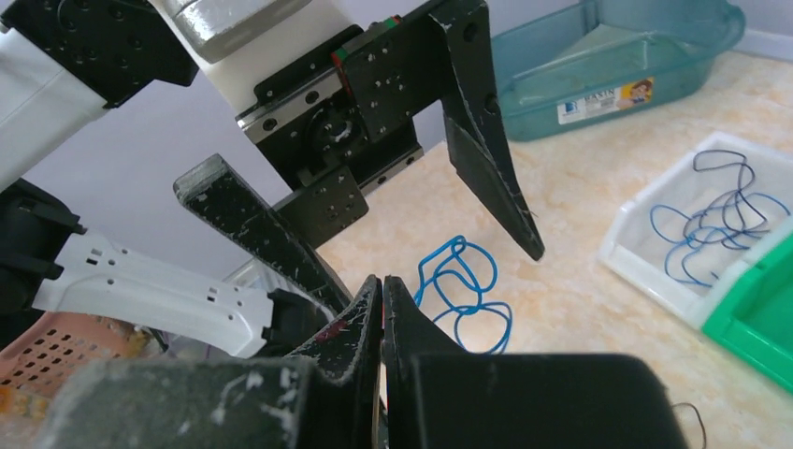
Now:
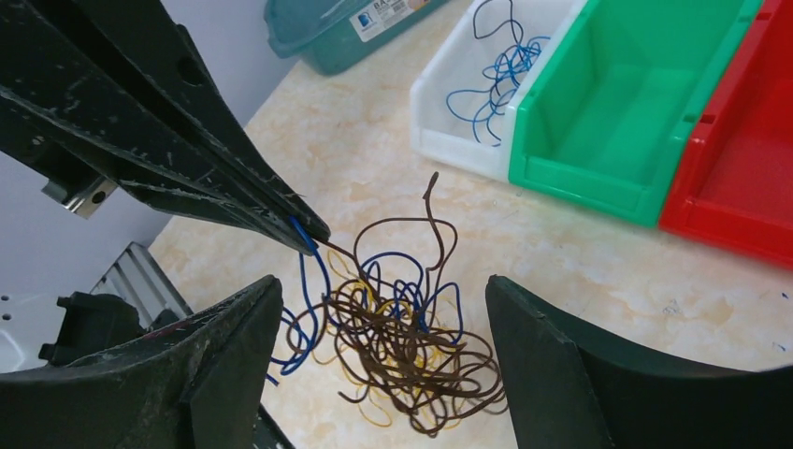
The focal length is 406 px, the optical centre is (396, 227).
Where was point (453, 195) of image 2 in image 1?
[627, 312]
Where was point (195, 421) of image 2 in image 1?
on the gripper
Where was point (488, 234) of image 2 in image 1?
[659, 367]
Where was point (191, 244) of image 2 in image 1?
[348, 255]
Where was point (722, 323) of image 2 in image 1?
out of view
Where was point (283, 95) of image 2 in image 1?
hidden
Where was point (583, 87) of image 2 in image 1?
out of view
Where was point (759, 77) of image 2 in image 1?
out of view
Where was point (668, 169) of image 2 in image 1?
out of view
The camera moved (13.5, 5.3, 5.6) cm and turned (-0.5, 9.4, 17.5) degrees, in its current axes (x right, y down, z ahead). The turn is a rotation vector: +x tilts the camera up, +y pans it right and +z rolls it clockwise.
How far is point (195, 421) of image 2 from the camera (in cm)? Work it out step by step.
Match in image 1: it moves with the camera, so can't triangulate
Depth: about 8.3 cm
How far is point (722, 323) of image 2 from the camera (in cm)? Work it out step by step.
Match in image 1: out of view, so can't triangulate
Depth: about 26.5 cm
